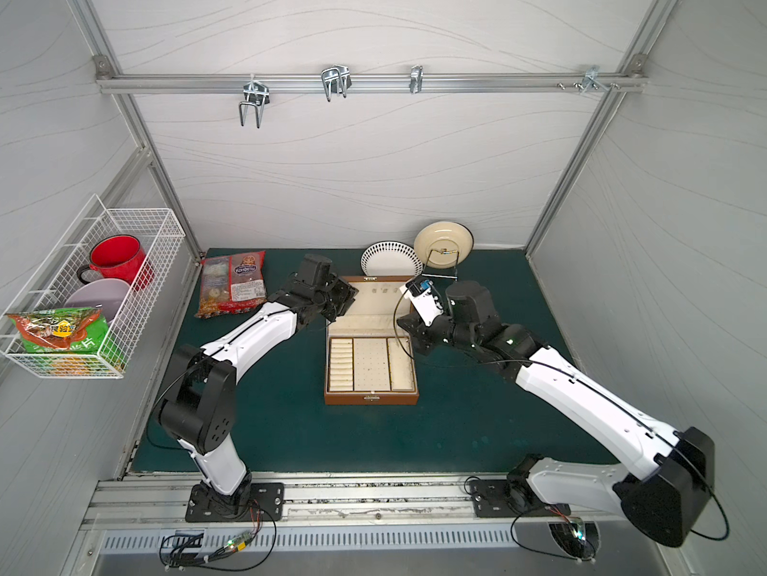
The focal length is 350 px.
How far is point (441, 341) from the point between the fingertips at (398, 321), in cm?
13.0
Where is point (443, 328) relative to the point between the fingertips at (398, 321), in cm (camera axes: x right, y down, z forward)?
6.7, 0.0, -11.6
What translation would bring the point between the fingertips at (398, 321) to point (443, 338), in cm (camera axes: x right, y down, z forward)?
6.7, 1.9, -11.6
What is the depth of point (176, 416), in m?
0.477
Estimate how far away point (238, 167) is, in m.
1.022
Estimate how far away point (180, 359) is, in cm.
47.9
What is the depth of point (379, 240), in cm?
120.8
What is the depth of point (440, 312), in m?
0.694
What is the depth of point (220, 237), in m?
1.225
